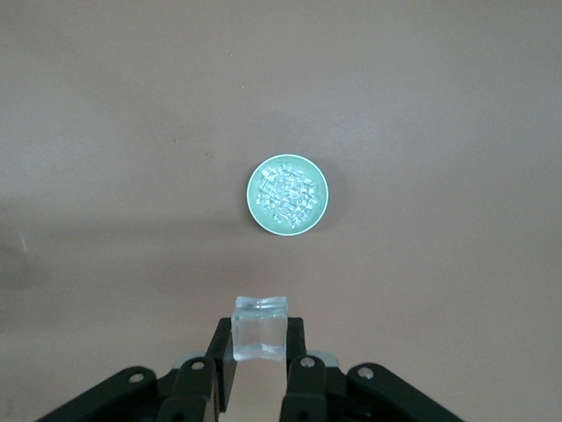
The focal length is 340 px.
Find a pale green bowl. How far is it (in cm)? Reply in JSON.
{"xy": [287, 194], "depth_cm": 58.8}
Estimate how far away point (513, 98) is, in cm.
59.2
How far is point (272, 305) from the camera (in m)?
0.155
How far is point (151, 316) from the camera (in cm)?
64.3
